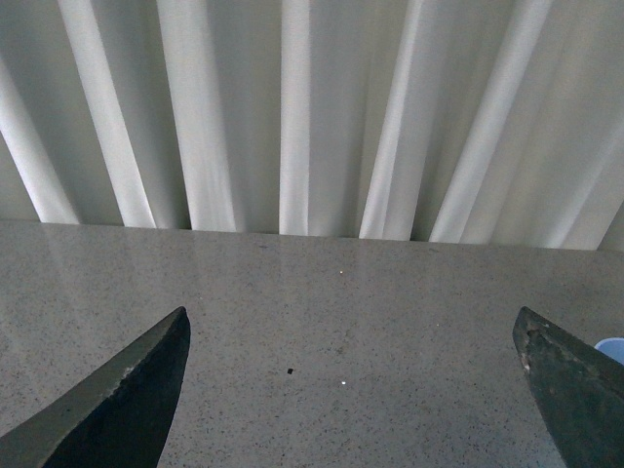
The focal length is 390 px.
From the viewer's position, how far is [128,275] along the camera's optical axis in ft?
1.812

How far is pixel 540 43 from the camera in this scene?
0.478 metres

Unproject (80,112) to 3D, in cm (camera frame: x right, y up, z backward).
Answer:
(-35.0, 19.2, -58.3)

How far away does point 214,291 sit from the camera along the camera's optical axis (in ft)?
1.731

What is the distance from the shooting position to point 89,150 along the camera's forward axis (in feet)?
2.039

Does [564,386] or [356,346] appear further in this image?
[356,346]

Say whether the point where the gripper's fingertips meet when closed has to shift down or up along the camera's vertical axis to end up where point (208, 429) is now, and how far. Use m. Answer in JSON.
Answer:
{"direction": "down", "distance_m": 0.155}

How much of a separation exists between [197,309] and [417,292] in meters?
0.295

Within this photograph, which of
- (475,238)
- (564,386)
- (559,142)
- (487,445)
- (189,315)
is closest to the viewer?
(564,386)

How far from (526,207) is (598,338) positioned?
0.240 m

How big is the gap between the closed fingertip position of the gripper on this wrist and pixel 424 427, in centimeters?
32.5

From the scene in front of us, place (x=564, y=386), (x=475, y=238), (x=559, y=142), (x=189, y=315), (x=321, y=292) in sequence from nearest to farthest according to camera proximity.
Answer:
(x=564, y=386) < (x=189, y=315) < (x=321, y=292) < (x=559, y=142) < (x=475, y=238)

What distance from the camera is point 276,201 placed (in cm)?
64.6

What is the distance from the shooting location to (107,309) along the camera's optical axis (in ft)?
1.611

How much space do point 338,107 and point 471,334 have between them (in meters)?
0.347

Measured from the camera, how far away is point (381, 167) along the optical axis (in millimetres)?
568

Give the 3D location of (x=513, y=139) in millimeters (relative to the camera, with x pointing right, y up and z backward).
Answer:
(288, 143, -551)

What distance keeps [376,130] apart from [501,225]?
0.275 metres

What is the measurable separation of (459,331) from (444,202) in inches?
8.91

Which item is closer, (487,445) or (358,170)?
(487,445)

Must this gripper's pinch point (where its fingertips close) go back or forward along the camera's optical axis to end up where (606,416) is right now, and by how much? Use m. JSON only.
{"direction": "back", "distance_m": 0.030}

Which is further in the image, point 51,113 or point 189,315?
point 51,113

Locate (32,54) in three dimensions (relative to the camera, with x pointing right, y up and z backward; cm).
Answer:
(-39.0, 26.0, -53.9)

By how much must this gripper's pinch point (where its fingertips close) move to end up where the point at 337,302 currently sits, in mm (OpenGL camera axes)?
(26, -62, -413)

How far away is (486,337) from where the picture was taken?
46.8 cm

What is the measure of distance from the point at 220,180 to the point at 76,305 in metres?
0.260

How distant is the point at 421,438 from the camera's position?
359mm
